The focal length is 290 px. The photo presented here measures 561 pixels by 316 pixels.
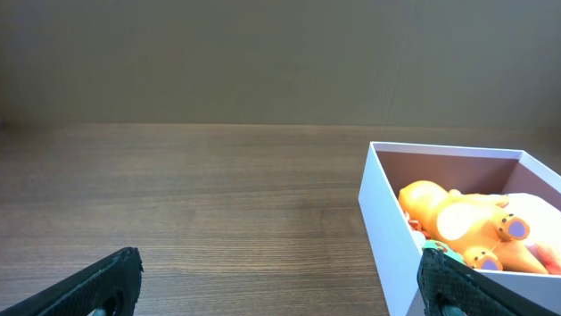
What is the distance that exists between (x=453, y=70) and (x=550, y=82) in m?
0.22

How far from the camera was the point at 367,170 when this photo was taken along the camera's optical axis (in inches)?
14.42

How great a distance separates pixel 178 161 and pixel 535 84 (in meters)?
0.74

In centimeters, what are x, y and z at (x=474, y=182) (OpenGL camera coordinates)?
(26.0, -3.3, -38.5)

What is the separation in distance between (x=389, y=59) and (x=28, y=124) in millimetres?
745

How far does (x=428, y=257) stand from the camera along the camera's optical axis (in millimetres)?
89

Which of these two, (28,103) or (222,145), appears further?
(28,103)

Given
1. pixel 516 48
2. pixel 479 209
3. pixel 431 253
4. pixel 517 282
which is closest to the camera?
pixel 431 253

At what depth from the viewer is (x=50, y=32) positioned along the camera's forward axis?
52.2cm

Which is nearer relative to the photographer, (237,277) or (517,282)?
(517,282)

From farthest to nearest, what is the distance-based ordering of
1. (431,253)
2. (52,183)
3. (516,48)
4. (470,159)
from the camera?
(516,48)
(52,183)
(470,159)
(431,253)

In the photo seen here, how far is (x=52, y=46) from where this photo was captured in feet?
1.75

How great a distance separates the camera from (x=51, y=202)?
0.38 meters

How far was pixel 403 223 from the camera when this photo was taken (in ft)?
0.83

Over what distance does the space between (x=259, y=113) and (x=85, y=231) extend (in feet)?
1.25

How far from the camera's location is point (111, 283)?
0.260ft

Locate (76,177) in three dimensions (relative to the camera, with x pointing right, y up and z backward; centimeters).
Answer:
(-30.7, -2.9, -43.3)

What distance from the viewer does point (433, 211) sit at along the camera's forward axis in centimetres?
30.1

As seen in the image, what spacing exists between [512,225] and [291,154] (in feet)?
1.09

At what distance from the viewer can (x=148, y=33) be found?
0.53 m

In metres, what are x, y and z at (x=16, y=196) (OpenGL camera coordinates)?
(-0.357, -0.052, -0.388)

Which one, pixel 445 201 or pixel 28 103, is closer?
pixel 445 201

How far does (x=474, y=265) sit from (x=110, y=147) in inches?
21.82
